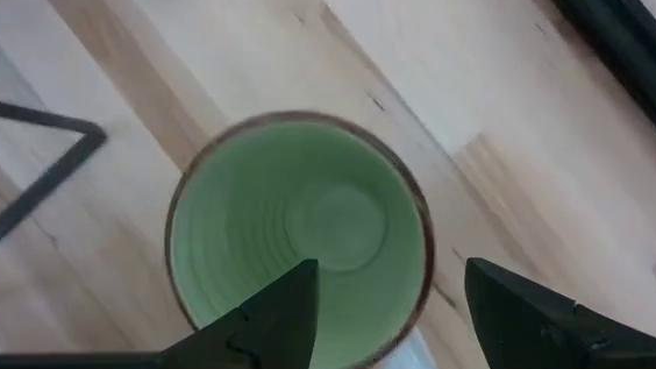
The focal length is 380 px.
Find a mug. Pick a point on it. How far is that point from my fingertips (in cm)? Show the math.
Where the fingertips would meet: at (392, 271), depth ≈ 10.9 cm
Mug: at (297, 192), depth ≈ 20.6 cm
Ahead = object depth − fingertip depth = 20.6 − 10.9 = 9.7 cm
Right of the fingertips ≈ -4.3 cm
Down from the fingertips ≈ -2.6 cm
Straight-line distance = √(ahead² + right² + down²) = √(9.7² + (-4.3)² + (-2.6)²) = 10.9 cm
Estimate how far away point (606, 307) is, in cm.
21.2
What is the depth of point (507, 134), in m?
0.212
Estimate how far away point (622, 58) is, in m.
0.196
